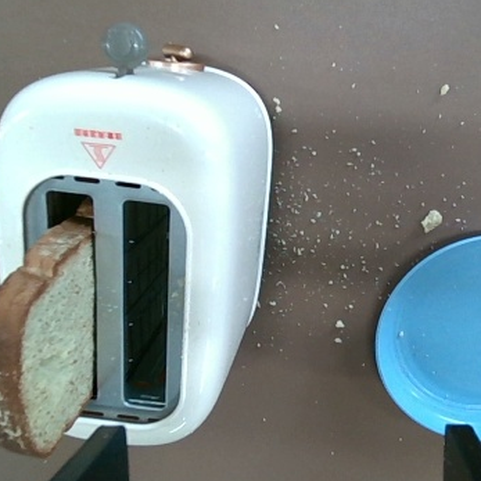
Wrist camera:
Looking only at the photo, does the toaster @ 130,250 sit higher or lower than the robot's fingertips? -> In the photo, the toaster @ 130,250 appears higher than the robot's fingertips.
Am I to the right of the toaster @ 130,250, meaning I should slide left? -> Yes.
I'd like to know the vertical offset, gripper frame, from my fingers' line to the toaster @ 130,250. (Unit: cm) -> Jog 4.1 cm up.
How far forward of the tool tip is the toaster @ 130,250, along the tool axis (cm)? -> About 14.0 cm, forward only.
